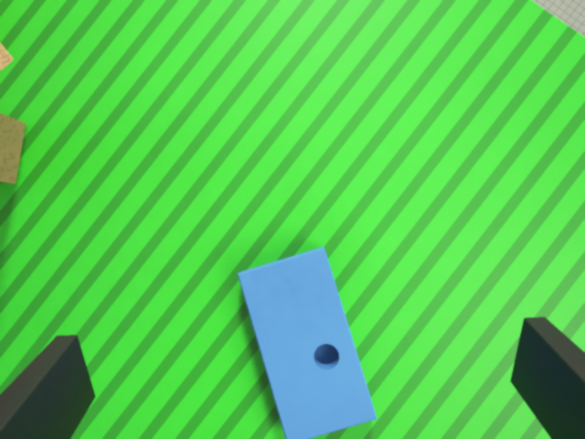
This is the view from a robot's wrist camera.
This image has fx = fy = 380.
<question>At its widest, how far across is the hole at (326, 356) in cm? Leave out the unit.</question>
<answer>1</answer>
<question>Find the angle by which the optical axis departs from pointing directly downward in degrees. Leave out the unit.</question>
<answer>4</answer>
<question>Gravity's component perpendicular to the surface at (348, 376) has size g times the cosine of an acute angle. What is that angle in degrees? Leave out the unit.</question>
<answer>0</answer>
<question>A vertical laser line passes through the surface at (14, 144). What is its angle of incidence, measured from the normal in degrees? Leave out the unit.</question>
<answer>90</answer>
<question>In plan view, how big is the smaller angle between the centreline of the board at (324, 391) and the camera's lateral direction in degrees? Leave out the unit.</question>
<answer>73</answer>
